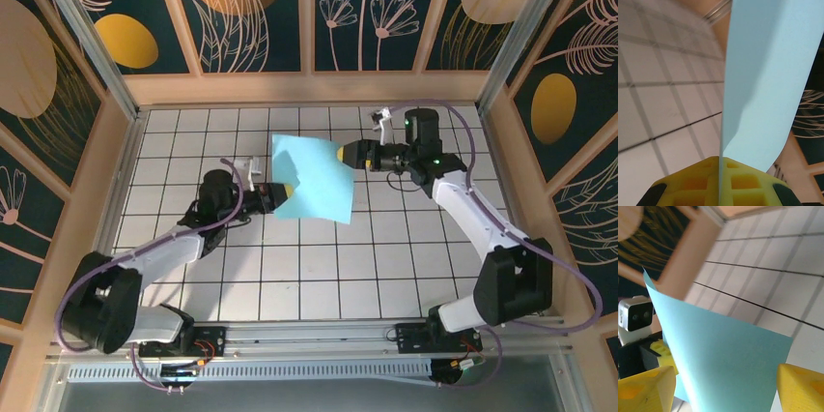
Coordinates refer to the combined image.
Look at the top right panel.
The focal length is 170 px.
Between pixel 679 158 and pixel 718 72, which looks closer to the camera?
pixel 679 158

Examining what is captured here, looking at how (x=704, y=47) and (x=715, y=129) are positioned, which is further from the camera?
(x=704, y=47)

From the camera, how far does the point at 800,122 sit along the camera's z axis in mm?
694

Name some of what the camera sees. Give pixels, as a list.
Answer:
- sheet (767, 86)

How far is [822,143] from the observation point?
2.197ft

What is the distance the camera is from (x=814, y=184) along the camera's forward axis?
27.42 inches

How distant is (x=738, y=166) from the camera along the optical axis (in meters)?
0.078

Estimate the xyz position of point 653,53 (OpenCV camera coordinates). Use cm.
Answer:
(-14.9, -11.0, 36.9)

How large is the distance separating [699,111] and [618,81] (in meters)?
0.201

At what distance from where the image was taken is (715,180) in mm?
66

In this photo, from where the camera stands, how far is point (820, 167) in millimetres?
681

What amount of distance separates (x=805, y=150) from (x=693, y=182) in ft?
2.419

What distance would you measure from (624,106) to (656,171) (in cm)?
11.5

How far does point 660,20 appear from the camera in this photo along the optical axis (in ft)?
1.462

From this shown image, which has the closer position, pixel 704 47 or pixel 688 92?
pixel 688 92

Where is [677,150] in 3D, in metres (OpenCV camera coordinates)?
(-0.081, 0.089, 0.314)

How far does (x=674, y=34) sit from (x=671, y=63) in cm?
12.2

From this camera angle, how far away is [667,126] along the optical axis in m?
0.316
